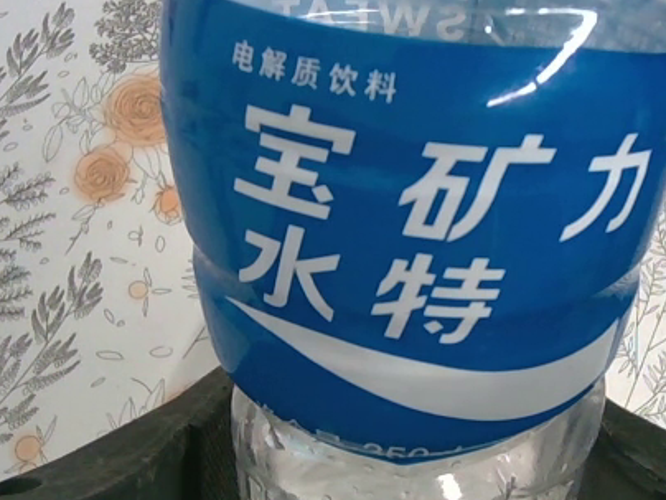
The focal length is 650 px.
(1) please estimate depth for the point at [335, 182]
Solution: approx. 59 millimetres
(2) From where the camera sits, does the point at [384, 324] lie nearer than the point at [68, 438]? Write 1 for yes and 0 for no.
Solution: 1
(3) ok so the point at [544, 250] and the point at [37, 464], which one is further away from the camera in this shot
Solution: the point at [37, 464]
(4) More than 25 millimetres between the camera and the point at [289, 215]? Write 1 for yes and 0 for no.
Solution: 1
